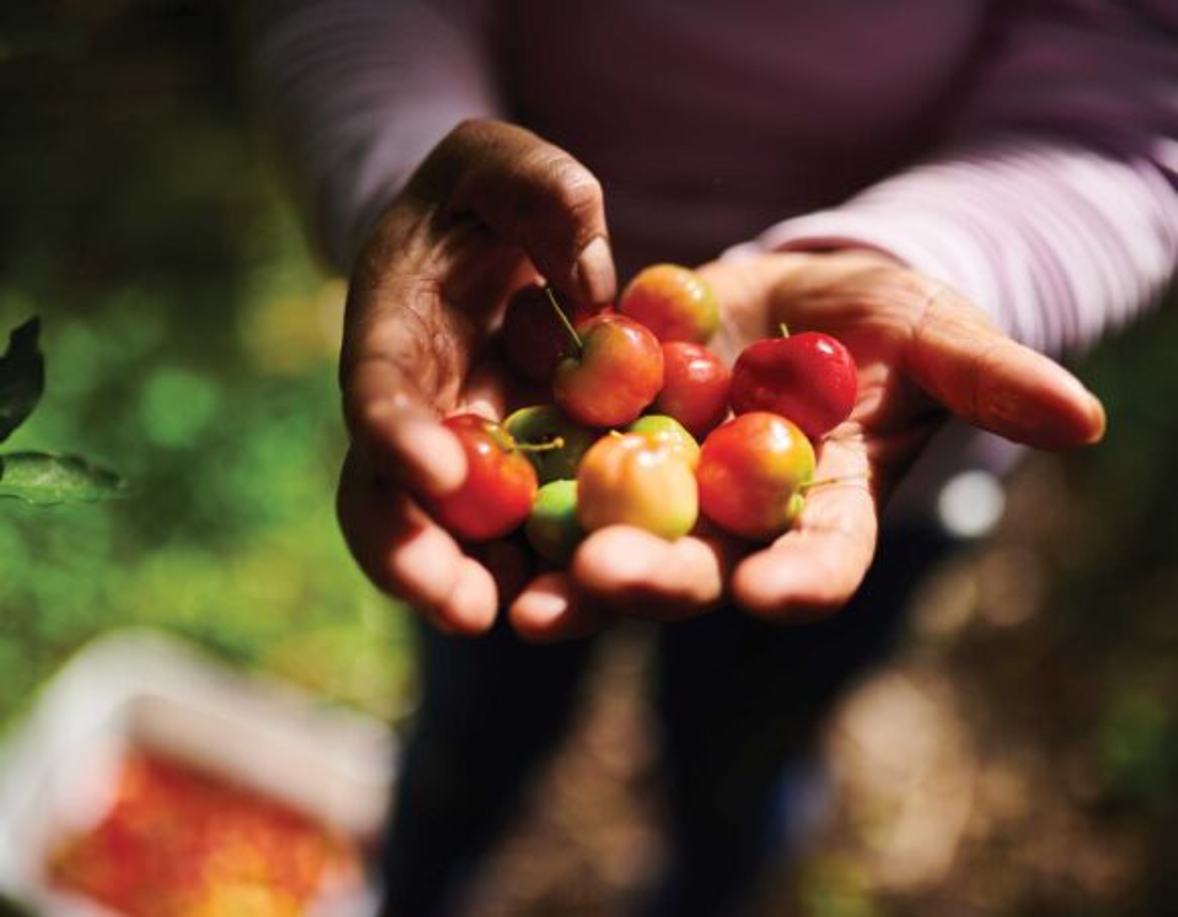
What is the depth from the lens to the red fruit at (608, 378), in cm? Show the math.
Edge pixels: (608, 314), (608, 428)
Actual size across the view ≈ 2.2 cm
Size in the image = 428 − 314 = 114 px
Focal length ≈ 1820 px
Distance from the camera = focal length × actual size ÷ size in the image = 1820 × 2.2 ÷ 114 = 35.1 cm
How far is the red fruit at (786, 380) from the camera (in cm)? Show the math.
Edge pixels: (730, 389), (858, 389)
Actual size across the view ≈ 2.4 cm
Size in the image = 858 − 730 = 128 px
Distance from the camera = focal length × actual size ÷ size in the image = 1820 × 2.4 ÷ 128 = 34.1 cm
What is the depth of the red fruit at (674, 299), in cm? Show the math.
Edge pixels: (617, 305), (717, 305)
Actual size across the view ≈ 2.0 cm
Size in the image = 717 − 617 = 100 px
Distance from the camera = focal length × actual size ÷ size in the image = 1820 × 2.0 ÷ 100 = 36.4 cm
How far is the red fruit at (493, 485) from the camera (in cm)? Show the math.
Edge pixels: (475, 413), (475, 543)
Actual size across the view ≈ 2.3 cm
Size in the image = 543 − 413 = 130 px
Distance from the camera = focal length × actual size ÷ size in the image = 1820 × 2.3 ÷ 130 = 32.2 cm
